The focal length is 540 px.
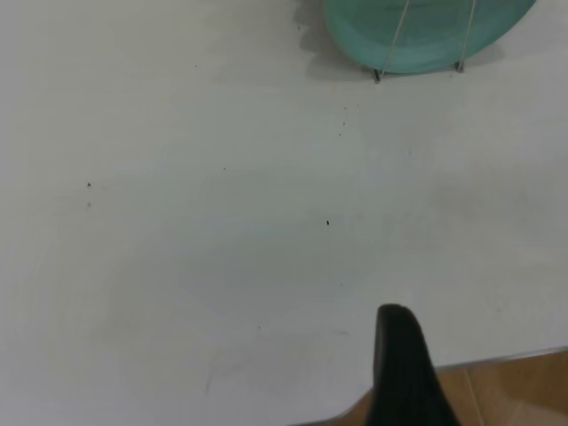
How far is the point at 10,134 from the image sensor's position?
514 millimetres

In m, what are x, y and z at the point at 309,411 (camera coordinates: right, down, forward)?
(0.014, 0.139, 0.395)

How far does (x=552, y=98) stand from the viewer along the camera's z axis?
52.6cm

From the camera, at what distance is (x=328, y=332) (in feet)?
1.383

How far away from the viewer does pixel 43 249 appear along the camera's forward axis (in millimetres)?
459

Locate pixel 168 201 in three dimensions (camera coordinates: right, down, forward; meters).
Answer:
(-0.107, -0.016, 0.479)

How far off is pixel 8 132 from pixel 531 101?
0.495 metres

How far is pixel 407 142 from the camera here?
0.504 meters

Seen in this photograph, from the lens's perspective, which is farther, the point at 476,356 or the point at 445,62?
the point at 445,62

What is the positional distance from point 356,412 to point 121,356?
0.594 ft

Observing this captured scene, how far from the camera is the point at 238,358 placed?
41.4 cm

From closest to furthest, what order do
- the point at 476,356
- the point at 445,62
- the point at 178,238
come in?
1. the point at 476,356
2. the point at 178,238
3. the point at 445,62

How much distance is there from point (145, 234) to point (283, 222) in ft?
0.385

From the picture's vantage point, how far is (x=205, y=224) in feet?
1.534

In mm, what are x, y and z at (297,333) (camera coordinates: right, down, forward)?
(6, 89, 422)

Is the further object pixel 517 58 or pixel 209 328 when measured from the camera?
pixel 517 58

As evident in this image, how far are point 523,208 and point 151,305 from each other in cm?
32.2

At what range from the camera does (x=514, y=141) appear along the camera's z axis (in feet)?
1.649

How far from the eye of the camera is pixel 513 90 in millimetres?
532

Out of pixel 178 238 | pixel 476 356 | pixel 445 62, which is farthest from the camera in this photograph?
pixel 445 62

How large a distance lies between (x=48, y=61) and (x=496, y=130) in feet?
1.460

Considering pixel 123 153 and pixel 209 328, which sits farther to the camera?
pixel 123 153

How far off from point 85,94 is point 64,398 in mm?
288
